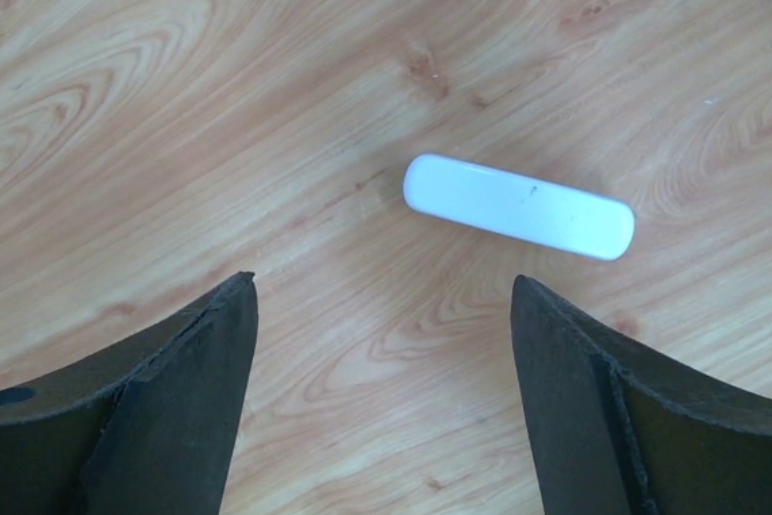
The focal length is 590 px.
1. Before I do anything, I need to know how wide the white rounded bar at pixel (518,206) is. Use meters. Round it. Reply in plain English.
The span of the white rounded bar at pixel (518,206) from edge to edge is 0.03 meters.
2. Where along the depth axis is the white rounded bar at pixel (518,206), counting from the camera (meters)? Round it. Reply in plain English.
In this image, the depth of the white rounded bar at pixel (518,206) is roughly 0.26 meters.
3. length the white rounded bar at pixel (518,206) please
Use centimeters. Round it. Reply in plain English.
The longest measurement of the white rounded bar at pixel (518,206) is around 10 centimeters.
